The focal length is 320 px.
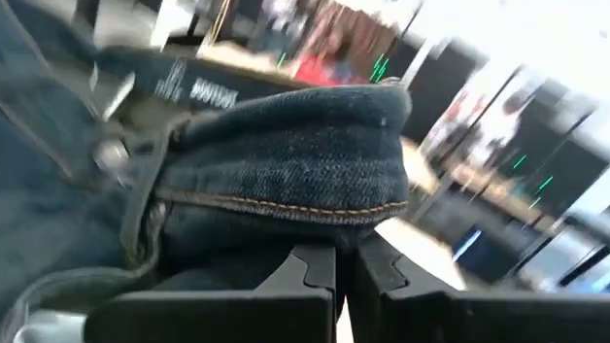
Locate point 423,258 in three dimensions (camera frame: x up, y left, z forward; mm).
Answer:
(-297, -400, 1061)

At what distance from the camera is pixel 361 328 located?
74 mm

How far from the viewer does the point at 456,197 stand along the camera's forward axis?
306.9 cm

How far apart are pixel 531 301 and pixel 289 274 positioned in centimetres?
4.1

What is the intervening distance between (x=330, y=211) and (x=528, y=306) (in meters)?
0.052

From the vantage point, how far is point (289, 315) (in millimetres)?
35

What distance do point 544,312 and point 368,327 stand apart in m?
0.041

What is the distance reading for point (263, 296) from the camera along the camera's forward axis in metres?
0.035

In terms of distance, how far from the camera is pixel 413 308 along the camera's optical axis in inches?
1.85

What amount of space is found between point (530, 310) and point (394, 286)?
28mm

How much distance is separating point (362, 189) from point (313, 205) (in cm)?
1.4

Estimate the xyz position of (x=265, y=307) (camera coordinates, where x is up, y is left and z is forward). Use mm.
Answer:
(-15, 4, 35)

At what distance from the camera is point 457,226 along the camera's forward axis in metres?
3.138

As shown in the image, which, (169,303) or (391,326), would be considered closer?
(169,303)

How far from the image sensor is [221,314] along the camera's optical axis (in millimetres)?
35

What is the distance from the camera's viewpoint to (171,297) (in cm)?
3.5

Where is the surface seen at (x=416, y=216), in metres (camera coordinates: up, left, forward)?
(-0.458, -1.138, 3.211)

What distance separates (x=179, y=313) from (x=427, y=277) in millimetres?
49

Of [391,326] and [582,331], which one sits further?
[391,326]

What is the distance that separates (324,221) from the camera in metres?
0.083
